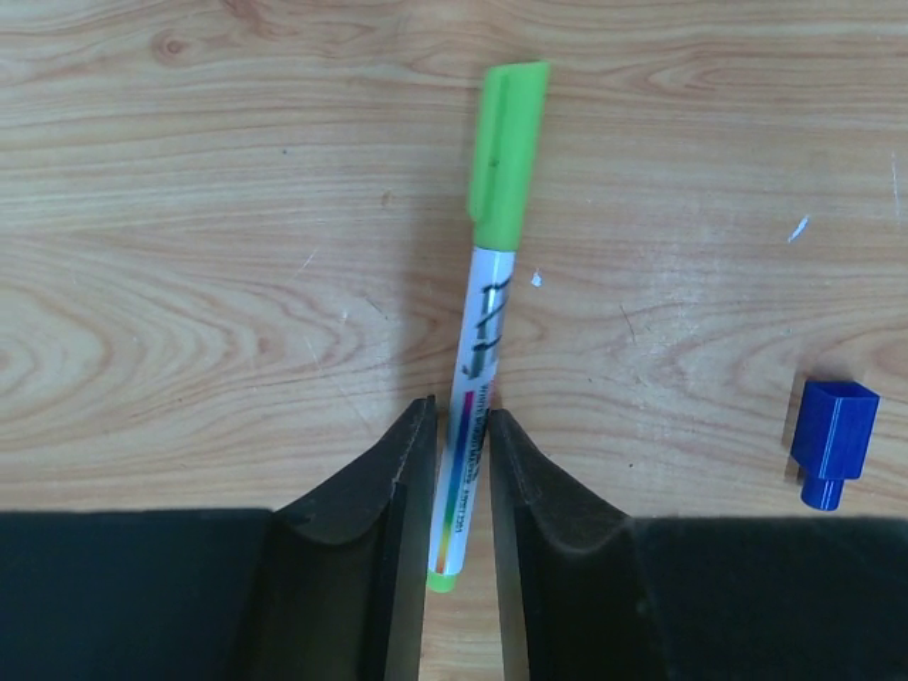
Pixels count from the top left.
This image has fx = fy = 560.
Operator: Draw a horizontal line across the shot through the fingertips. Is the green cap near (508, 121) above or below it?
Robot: above
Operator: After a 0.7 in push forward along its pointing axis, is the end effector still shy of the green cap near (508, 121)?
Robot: yes
